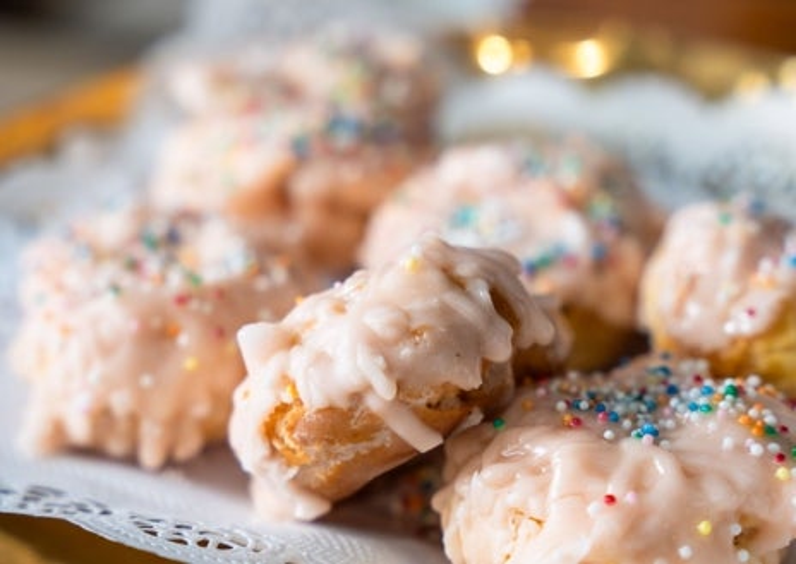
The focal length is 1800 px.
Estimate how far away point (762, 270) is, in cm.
33.6
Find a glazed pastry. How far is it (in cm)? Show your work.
Pixel: (378, 371)
Opposite edges: (244, 463), (518, 268)
Apparent span = √((518 − 244)² + (463 − 268)²) = 336 px
True span ≈ 5.5 cm
Distance from the camera = focal length × true span ÷ apparent span = 1800 × 5.5 ÷ 336 = 29.5 cm
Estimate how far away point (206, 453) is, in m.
0.359
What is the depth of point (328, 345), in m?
0.290
